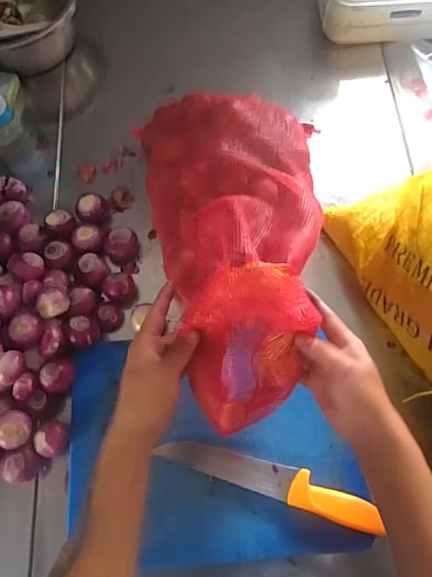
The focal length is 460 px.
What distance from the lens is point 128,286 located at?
0.698 m

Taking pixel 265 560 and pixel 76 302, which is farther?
pixel 76 302

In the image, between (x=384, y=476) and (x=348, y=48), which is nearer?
(x=384, y=476)

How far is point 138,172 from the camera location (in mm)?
788

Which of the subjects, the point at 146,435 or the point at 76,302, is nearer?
the point at 146,435

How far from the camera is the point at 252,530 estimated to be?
58.2 cm

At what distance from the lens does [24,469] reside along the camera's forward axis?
61.1 centimetres

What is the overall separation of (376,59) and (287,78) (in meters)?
0.176

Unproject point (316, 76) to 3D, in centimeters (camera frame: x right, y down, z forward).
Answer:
(18.9, -39.8, 85.7)

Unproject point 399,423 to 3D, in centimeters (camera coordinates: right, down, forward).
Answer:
(18.7, 13.7, 46.6)

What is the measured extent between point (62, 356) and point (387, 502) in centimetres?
45.3

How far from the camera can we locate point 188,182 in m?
0.677

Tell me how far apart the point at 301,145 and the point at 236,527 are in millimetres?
552

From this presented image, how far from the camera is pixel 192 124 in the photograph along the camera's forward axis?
0.691 m

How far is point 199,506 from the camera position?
620 millimetres

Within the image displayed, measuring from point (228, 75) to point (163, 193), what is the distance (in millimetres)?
322

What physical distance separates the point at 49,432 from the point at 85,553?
235 millimetres

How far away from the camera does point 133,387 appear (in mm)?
478

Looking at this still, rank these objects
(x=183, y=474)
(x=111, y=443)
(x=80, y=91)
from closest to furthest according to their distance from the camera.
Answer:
(x=111, y=443), (x=183, y=474), (x=80, y=91)

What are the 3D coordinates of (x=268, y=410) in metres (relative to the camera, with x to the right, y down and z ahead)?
(0.060, 0.141, 0.526)

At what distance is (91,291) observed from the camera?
2.261 ft

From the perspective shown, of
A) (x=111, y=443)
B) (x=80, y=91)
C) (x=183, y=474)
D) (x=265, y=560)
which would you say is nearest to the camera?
(x=111, y=443)
